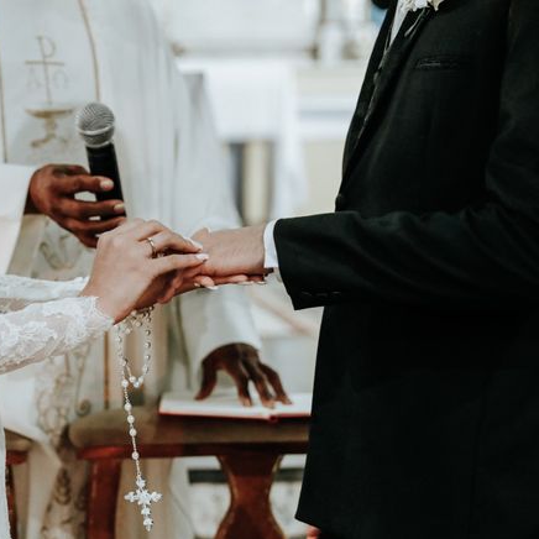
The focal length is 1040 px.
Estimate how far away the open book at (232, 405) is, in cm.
271.0
